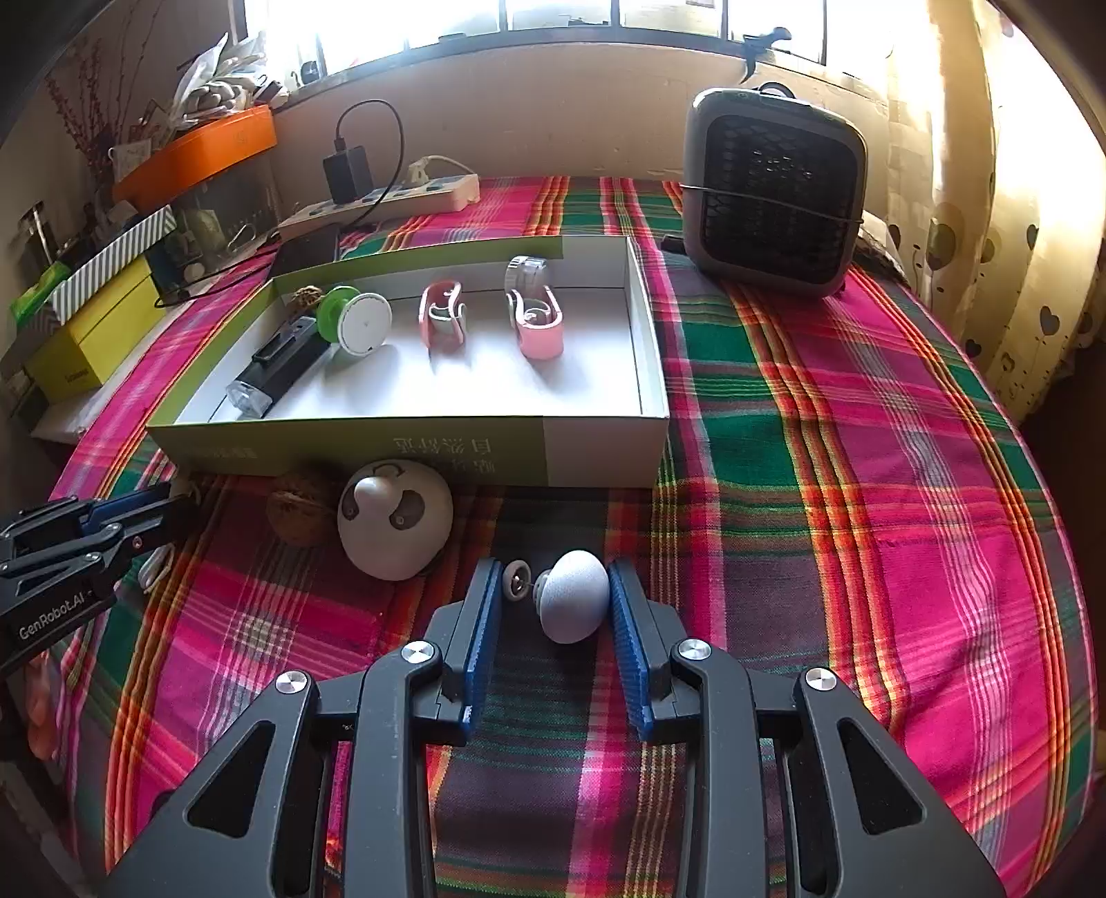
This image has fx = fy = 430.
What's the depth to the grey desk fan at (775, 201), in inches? Approx. 7.4in.
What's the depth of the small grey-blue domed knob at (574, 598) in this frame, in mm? Approx. 104mm.
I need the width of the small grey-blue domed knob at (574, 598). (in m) Approx. 0.020m.
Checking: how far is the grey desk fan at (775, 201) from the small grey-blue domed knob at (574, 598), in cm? Approx. 23.9cm.
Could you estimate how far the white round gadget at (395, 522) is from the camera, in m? Approx. 0.123m.
